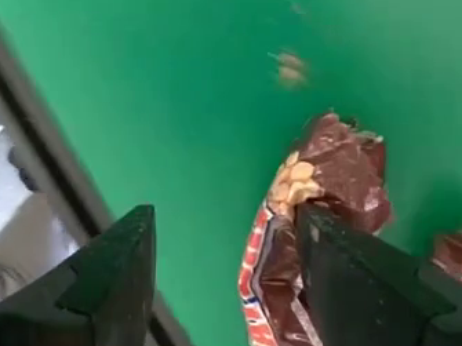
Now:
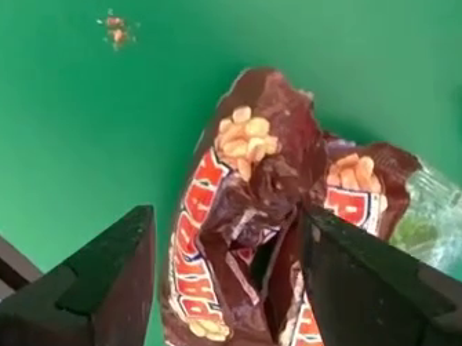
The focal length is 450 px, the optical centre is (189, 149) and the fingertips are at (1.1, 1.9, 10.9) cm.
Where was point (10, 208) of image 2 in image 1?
[128, 193]
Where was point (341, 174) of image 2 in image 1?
out of view
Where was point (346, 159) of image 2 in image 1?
out of view
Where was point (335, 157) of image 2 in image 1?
out of view
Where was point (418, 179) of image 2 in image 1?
out of view
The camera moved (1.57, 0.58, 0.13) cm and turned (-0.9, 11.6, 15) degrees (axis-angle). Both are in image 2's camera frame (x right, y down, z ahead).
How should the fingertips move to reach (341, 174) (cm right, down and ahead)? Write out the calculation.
Match in image 1: out of view, so can't triangulate
Depth: about 13.1 cm
Right of the camera = (x - centre x) * depth / focal length = (341 - 189) * 13.1 / 450 = 4.4 cm
Down from the camera = (y - centre y) * depth / focal length = (174 - 149) * 13.1 / 450 = 0.7 cm
From the fingertips = (right, down, depth) - fingertips = (4.4, 0.7, 13.1) - (1.1, 1.9, 10.9) = (3.3, -1.2, 2.2) cm
If I closed now, would that point be between the fingertips? no
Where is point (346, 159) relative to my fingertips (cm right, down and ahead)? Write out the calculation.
Match in image 1: out of view, so can't triangulate
Depth: about 13.2 cm
Right of the camera = (x - centre x) * depth / focal length = (346 - 189) * 13.2 / 450 = 4.6 cm
Down from the camera = (y - centre y) * depth / focal length = (159 - 149) * 13.2 / 450 = 0.3 cm
From the fingertips = (right, down, depth) - fingertips = (4.6, 0.3, 13.2) - (1.1, 1.9, 10.9) = (3.5, -1.6, 2.3) cm
If I closed now, would that point be between the fingertips? no
